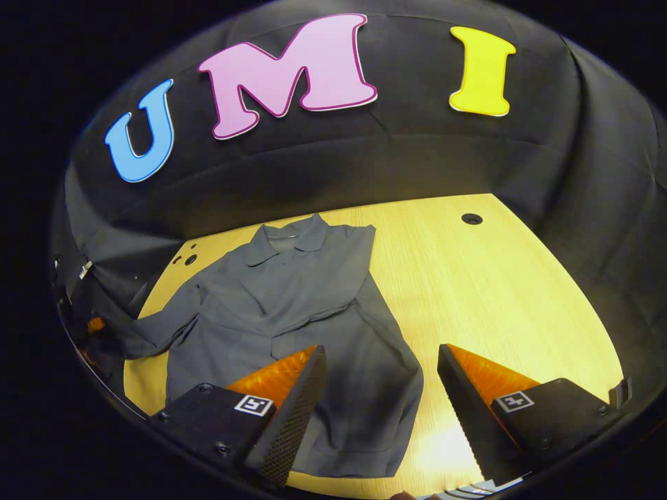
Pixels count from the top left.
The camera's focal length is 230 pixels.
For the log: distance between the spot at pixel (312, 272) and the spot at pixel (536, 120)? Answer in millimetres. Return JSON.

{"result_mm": 718}

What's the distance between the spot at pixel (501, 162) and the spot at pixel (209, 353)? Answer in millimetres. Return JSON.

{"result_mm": 853}

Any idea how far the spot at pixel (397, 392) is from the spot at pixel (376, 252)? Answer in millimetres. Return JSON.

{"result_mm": 315}

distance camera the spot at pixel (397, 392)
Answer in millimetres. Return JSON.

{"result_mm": 215}

